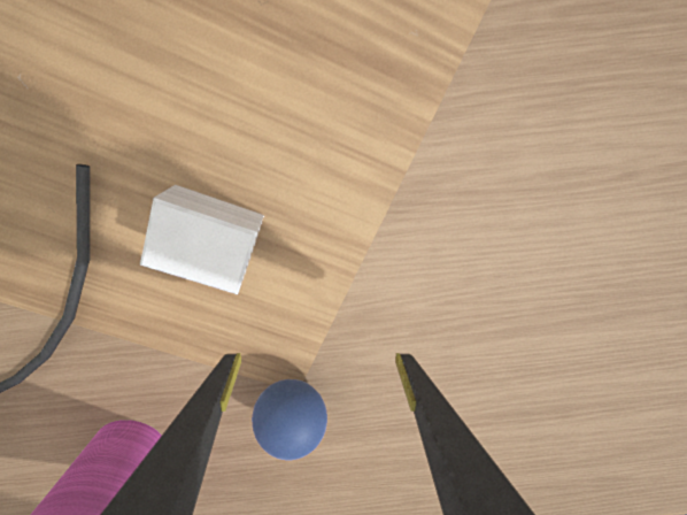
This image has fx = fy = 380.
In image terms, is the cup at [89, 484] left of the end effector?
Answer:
Yes.
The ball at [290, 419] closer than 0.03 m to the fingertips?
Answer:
No.
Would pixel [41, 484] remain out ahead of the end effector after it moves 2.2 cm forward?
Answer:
Yes.
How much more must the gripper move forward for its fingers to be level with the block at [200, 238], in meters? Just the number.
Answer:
0.015
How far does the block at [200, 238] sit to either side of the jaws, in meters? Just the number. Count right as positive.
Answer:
-0.051
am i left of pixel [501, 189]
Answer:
Yes.
